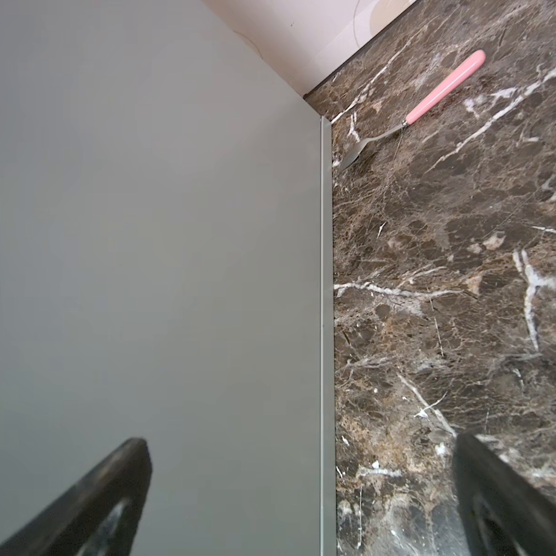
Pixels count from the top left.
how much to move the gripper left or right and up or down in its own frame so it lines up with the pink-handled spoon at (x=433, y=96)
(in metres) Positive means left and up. [-0.140, 0.097]
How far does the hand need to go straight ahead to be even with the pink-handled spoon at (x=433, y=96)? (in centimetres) 29.8
